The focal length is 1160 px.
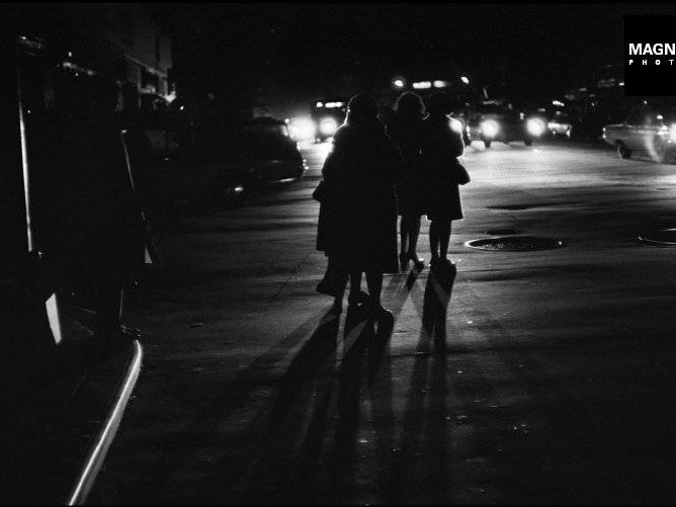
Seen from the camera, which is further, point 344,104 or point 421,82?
point 344,104

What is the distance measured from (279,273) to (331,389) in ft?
15.7

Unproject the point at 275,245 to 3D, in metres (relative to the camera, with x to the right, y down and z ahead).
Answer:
(-0.74, -0.10, 13.70)

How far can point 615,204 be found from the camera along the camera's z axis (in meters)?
17.6

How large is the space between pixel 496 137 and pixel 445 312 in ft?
121

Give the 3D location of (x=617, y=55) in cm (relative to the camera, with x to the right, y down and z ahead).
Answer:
(1335, -946, 5532)

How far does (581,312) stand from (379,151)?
193 cm

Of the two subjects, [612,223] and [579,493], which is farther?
[612,223]

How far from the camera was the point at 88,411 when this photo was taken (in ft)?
19.7

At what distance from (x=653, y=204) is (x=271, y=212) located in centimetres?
592

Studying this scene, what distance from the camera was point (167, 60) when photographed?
2217 inches

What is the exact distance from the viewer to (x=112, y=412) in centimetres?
591

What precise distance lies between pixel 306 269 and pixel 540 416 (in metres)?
5.88

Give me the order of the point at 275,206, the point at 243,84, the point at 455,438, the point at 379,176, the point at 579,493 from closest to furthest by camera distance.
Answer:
the point at 579,493, the point at 455,438, the point at 379,176, the point at 275,206, the point at 243,84

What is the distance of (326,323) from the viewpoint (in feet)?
27.9

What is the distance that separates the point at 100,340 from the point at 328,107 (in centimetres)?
6680

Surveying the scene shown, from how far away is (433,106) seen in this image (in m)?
11.2

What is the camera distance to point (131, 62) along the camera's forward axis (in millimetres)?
41306

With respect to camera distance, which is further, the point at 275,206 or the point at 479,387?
the point at 275,206

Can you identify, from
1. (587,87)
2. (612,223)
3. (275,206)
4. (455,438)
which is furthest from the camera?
(587,87)

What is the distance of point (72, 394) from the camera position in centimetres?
635

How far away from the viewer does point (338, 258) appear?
29.1 ft

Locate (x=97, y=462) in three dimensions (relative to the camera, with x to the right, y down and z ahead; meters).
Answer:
(-1.07, 0.93, 5.16)
